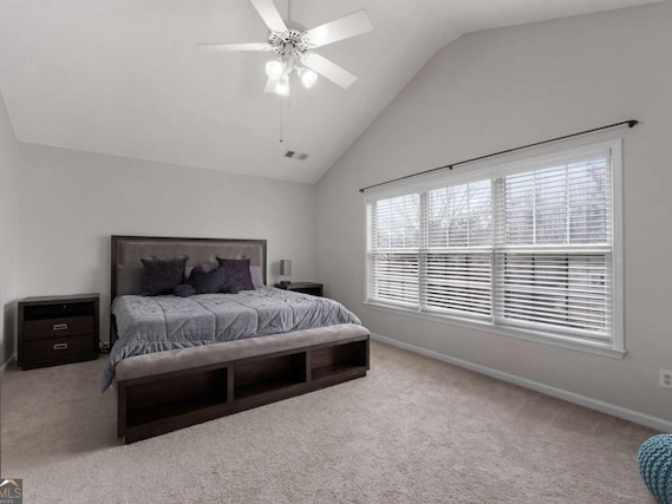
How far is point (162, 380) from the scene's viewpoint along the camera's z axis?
7.29 ft

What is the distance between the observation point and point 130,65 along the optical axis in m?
2.98

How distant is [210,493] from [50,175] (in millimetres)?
3964

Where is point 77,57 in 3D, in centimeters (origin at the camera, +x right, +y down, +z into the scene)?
(-230, -173, 280)

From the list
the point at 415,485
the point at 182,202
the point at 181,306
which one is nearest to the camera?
the point at 415,485

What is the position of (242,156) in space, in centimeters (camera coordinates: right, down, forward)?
(-133, -136, 458)

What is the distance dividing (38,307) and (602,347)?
207 inches

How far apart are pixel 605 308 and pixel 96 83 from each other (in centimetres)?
486

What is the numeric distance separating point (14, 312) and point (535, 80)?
18.3 feet

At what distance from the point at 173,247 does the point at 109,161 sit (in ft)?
4.23

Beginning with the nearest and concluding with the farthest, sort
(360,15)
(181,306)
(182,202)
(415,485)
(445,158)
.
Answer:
(415,485)
(360,15)
(181,306)
(445,158)
(182,202)

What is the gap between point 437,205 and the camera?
12.3 ft

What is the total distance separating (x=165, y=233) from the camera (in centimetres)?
431

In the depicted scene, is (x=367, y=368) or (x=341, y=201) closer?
(x=367, y=368)

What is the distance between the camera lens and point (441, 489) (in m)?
1.68

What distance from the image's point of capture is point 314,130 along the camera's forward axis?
4.36 metres

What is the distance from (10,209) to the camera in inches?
127

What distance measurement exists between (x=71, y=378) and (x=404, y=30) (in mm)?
4662

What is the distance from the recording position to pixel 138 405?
7.29 ft

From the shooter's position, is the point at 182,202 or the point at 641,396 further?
the point at 182,202

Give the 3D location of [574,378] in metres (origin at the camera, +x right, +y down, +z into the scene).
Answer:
(1.90, 1.01, 2.67)

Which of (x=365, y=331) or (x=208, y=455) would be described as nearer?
(x=208, y=455)

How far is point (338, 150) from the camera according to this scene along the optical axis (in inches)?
193
